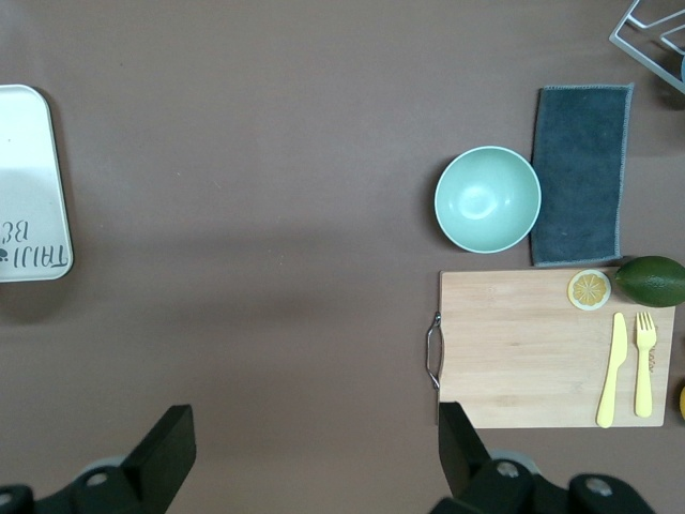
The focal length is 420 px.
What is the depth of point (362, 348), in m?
0.604
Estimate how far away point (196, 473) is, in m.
0.645
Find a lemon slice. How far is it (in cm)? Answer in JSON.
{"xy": [589, 291], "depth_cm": 57.1}
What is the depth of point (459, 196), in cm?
55.5
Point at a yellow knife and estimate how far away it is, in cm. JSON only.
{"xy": [619, 339], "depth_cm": 58.3}
